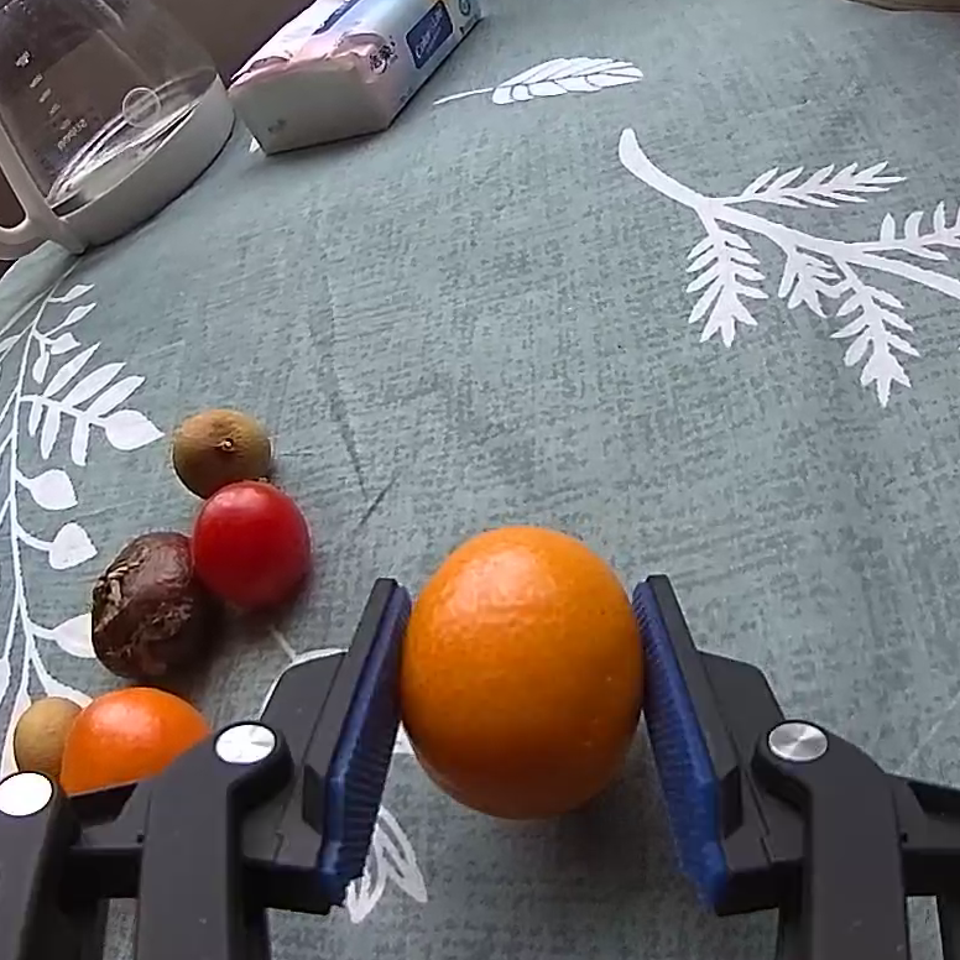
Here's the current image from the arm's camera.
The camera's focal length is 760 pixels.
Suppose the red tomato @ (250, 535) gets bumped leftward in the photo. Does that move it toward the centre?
no

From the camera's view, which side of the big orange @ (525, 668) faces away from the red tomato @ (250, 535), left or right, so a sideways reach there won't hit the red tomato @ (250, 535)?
right

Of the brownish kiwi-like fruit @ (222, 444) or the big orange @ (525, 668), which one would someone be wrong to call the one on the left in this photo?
the big orange

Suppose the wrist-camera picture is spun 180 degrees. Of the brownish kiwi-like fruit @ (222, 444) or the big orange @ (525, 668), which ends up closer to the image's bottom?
the brownish kiwi-like fruit

